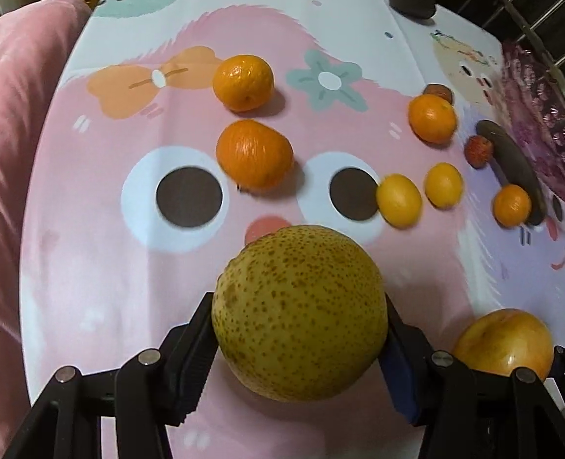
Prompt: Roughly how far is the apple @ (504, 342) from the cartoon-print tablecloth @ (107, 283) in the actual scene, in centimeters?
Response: Roughly 21.8 centimeters.

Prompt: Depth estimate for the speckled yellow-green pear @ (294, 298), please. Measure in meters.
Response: Roughly 0.081 meters.

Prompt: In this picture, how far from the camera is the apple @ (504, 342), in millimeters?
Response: Roughly 114 millimeters.

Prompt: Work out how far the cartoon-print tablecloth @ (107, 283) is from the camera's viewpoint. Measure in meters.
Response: Roughly 0.153 meters.

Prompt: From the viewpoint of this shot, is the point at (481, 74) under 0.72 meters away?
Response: Yes.

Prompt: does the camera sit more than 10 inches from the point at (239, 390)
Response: No.

